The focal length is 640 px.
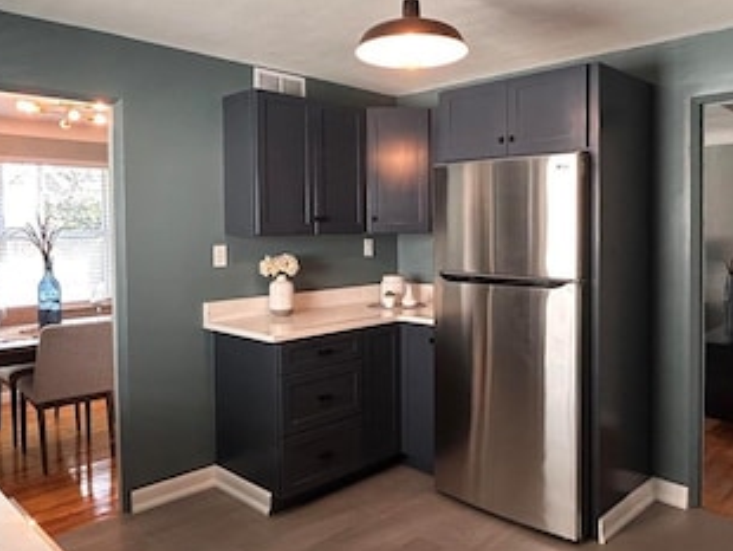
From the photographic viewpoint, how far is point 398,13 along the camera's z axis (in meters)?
2.72

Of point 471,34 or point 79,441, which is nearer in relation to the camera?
point 471,34

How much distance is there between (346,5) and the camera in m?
2.61

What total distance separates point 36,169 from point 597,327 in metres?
4.79

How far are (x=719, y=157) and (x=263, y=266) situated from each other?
3.10 m

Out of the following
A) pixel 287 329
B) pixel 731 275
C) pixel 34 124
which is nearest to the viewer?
pixel 287 329

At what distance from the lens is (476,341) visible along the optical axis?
10.1 ft

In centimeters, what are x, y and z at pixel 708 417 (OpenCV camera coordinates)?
(233, 95, 425)

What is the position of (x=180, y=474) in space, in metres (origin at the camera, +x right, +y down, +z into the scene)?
(-0.92, 1.00, 3.43)

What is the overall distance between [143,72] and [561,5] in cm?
201

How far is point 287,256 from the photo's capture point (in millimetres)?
3771

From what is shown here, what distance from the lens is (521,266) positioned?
2.89m

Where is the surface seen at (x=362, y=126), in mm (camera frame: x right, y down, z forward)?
(-4, -899, 3816)

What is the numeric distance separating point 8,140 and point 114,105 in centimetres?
270

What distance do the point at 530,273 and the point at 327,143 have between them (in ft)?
4.76

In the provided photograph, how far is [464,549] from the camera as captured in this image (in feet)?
9.14

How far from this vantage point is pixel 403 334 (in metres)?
3.67

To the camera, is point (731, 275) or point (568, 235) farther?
point (731, 275)

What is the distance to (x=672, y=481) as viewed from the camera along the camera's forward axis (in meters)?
3.11

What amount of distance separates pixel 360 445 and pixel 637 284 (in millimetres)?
1651

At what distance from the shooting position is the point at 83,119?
482cm

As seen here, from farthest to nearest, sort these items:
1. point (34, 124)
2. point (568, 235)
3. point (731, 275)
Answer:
point (34, 124) > point (731, 275) > point (568, 235)
